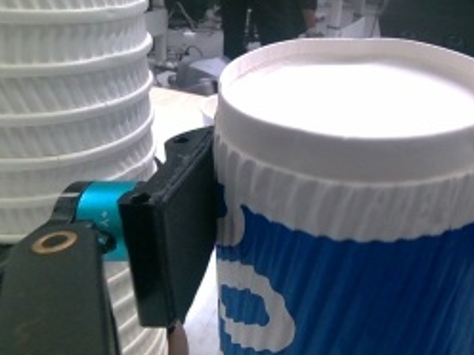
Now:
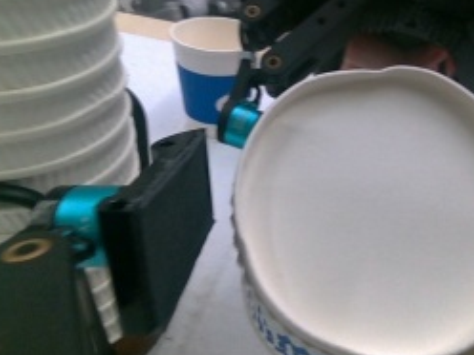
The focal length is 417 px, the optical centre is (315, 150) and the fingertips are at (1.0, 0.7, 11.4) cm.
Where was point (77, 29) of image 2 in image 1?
[114, 102]
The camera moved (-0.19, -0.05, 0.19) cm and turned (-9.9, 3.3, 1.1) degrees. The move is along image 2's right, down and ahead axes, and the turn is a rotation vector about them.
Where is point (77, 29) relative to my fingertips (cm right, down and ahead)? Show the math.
In image 1: (114, 102)
Lens distortion: small
Corrected for the turn = (114, 102) rotated by (9.9, -3.3, -1.1) degrees = (74, 28)
Shift in x = 74 - 77 = -3 px, too small to triangulate
Depth ≈ 12.8 cm
Right of the camera = (x - centre x) * depth / focal length = (77 - 315) * 12.8 / 417 = -7.3 cm
Down from the camera = (y - centre y) * depth / focal length = (29 - 150) * 12.8 / 417 = -3.7 cm
From the fingertips = (right, down, depth) - fingertips = (-7.3, -3.7, 12.8) - (1.0, 0.7, 11.4) = (-8.3, -4.4, 1.4) cm
Between the fingers? no
